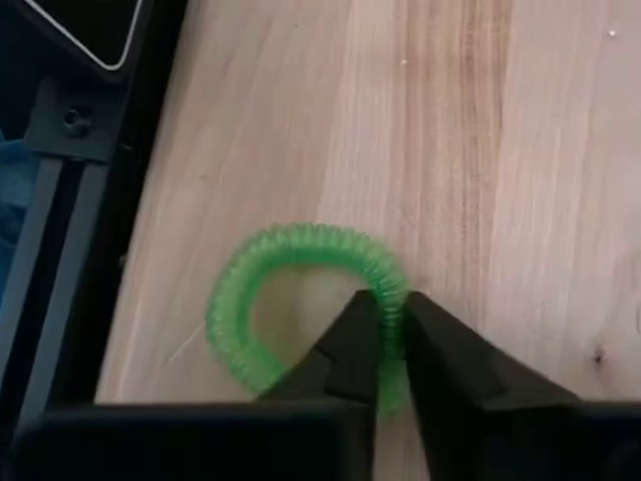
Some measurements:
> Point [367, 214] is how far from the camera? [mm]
Approximately 100 mm
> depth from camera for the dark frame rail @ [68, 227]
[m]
Approximately 0.107 m
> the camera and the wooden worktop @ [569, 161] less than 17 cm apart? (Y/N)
Y
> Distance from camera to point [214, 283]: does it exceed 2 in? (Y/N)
Y
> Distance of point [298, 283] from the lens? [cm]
Approximately 9.9 cm
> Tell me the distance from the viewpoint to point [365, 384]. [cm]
Approximately 6.3 cm
